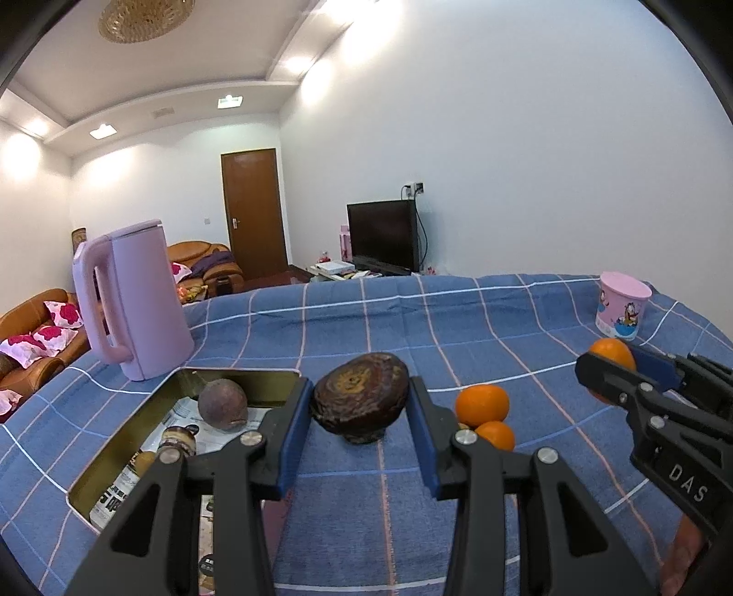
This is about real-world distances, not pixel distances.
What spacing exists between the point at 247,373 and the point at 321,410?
0.174 m

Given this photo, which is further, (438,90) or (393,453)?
(438,90)

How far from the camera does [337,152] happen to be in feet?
7.711

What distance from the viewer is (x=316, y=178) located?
113.79 inches

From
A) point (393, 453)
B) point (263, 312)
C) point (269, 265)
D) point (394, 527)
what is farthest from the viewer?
point (269, 265)

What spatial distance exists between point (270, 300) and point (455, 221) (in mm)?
1327

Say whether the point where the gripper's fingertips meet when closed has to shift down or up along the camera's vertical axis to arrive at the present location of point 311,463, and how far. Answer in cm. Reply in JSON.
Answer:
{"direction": "down", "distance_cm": 8.3}

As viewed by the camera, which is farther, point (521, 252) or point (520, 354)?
point (521, 252)

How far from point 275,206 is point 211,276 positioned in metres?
1.755

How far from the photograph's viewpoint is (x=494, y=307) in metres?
0.388

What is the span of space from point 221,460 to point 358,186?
2414 mm

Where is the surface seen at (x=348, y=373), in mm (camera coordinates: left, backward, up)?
(4, -112, -24)

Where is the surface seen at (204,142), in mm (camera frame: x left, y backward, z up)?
(2321, -3169, 2565)

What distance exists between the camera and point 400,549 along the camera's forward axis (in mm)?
121

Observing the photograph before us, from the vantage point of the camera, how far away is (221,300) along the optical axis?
0.441 meters

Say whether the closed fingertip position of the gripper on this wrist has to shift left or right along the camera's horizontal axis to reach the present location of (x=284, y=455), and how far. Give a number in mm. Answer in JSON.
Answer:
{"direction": "left", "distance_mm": 21}

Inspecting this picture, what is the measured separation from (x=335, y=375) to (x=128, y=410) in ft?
1.039

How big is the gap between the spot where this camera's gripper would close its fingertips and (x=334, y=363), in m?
0.208

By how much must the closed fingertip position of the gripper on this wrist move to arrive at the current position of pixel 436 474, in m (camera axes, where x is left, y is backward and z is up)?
(-0.022, 0.064, -0.010)

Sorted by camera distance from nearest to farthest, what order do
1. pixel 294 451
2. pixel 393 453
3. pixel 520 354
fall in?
pixel 294 451
pixel 393 453
pixel 520 354

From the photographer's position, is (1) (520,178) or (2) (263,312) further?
(1) (520,178)

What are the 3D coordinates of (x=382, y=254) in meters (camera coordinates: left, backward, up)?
(-0.168, -1.904, 0.408)

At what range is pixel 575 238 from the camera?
864 millimetres

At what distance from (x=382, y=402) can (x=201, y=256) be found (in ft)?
12.690

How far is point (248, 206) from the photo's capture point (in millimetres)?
3844

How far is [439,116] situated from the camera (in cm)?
127.0

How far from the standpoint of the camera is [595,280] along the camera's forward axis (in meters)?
0.383
